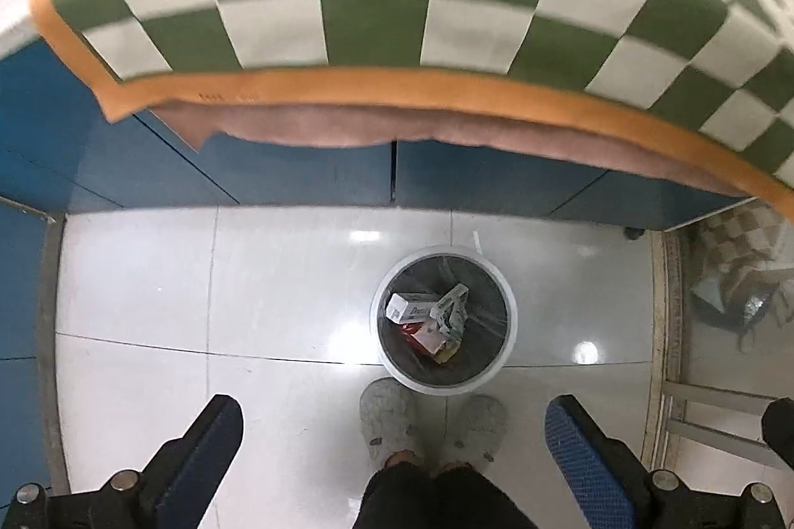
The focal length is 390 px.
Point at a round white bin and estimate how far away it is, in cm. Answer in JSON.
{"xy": [432, 269], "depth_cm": 72.9}
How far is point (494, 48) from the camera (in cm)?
26.3
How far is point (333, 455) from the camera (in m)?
0.894
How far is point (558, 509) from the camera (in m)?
0.886
